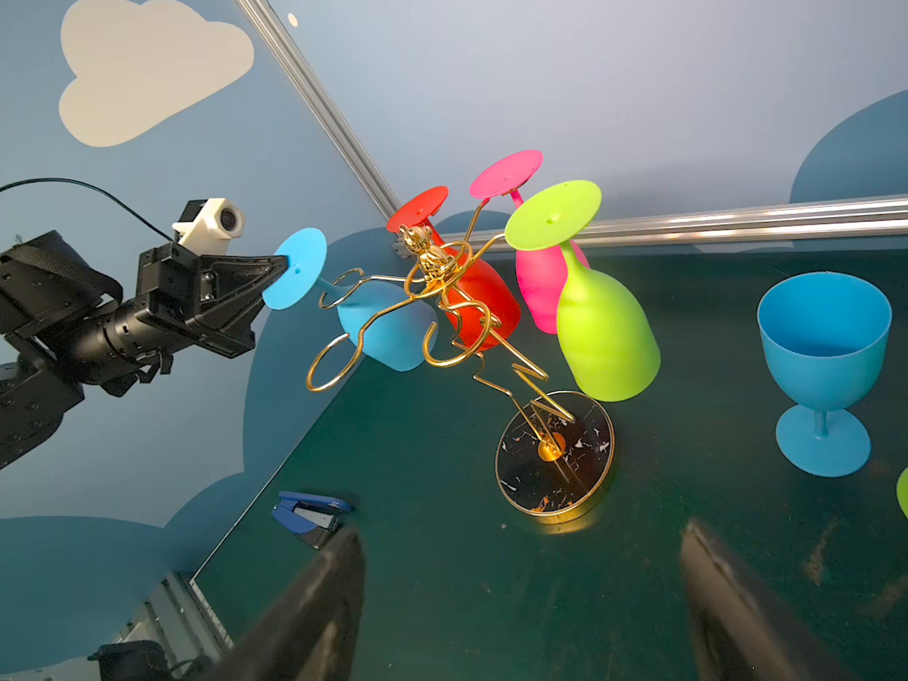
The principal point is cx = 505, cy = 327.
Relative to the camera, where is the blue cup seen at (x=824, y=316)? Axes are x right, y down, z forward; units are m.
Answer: 0.262, 0.010, 0.355
